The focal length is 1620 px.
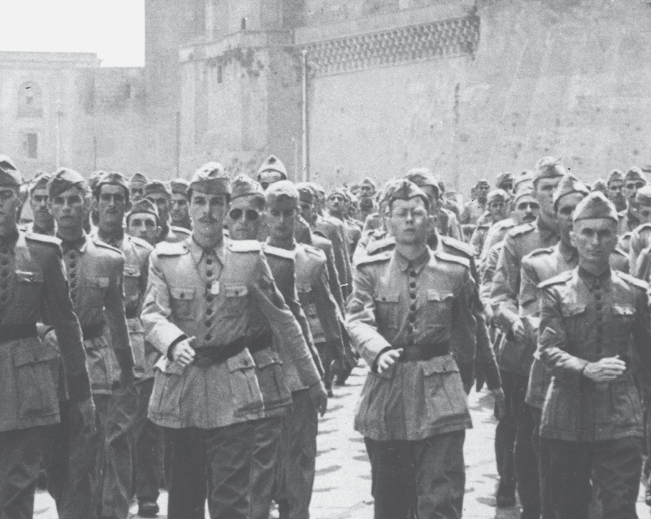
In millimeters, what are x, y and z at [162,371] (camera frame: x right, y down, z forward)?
(-727, 497, 7195)

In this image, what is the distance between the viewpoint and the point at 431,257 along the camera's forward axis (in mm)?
7251

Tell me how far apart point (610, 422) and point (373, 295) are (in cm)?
117

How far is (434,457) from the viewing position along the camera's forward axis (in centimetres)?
692

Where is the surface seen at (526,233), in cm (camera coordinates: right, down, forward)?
(122, -16, 985)

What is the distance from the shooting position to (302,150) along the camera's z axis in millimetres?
54178

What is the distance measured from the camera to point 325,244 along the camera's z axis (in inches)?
459

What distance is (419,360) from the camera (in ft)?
23.3

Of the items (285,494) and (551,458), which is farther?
(285,494)

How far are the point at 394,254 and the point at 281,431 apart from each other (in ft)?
6.61

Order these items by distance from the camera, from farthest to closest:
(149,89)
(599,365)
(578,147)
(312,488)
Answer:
(149,89) > (578,147) > (312,488) > (599,365)

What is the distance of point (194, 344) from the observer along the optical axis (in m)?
7.22

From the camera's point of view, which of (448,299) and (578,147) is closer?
(448,299)

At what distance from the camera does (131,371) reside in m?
7.60

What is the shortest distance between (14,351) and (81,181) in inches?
63.0

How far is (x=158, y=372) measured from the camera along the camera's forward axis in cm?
728

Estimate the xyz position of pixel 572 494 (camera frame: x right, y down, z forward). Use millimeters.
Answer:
(1086, 1032, 7127)

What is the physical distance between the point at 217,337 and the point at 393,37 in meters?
43.6

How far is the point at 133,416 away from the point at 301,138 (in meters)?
45.5

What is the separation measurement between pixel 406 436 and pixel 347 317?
0.62 meters

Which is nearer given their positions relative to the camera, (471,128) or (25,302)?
(25,302)

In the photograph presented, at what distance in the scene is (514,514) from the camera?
9903 mm

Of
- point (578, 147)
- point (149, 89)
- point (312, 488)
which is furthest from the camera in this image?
point (149, 89)
